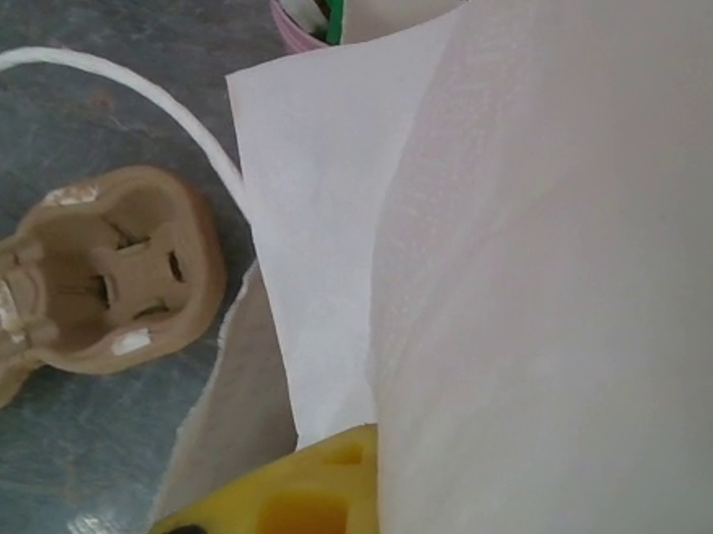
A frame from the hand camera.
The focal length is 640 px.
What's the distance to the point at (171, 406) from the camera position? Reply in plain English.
The point at (171, 406) sits about 39.4 cm away.
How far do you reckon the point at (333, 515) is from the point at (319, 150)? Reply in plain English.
That's roughly 7.2 cm.
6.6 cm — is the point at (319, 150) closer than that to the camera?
No
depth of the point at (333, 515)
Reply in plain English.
7.4 cm.
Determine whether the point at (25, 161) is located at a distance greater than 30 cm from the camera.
Yes
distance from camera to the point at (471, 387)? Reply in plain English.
Somewhere near 6.6 cm.
